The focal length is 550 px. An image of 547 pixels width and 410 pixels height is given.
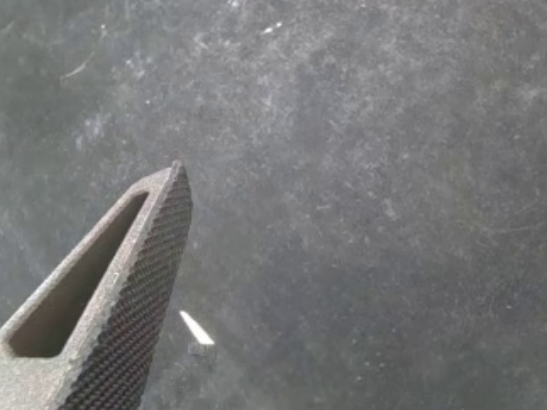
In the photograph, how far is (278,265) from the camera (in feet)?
0.78

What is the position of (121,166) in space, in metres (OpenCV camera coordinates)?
(-0.077, -0.019, 0.296)

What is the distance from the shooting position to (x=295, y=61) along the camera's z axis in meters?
0.26

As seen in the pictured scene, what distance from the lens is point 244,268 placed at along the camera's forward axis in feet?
0.81

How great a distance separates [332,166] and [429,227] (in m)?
0.05

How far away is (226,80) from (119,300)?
20.5 centimetres

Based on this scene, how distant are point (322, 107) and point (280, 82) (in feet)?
0.09

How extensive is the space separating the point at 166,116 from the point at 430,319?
6.66 inches

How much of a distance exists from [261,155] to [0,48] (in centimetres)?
21.5

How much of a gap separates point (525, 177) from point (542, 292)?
0.145 feet

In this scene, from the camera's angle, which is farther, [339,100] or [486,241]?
[339,100]

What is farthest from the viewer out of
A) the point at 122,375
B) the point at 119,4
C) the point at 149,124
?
the point at 119,4

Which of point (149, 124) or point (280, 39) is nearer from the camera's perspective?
point (280, 39)

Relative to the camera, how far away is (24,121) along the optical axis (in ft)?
1.12

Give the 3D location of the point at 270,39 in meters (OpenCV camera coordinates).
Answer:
(-0.001, -0.081, 0.274)

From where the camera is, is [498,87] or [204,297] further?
[204,297]

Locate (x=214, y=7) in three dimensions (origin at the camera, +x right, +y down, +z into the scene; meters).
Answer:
(-0.030, -0.104, 0.298)

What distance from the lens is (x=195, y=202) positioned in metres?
0.27

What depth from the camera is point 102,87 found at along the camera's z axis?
319 millimetres

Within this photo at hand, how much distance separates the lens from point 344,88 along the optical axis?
24.7cm

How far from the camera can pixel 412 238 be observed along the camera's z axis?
0.702 ft

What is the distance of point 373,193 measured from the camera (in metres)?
0.23

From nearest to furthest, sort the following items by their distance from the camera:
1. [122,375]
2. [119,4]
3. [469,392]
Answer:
[122,375]
[469,392]
[119,4]
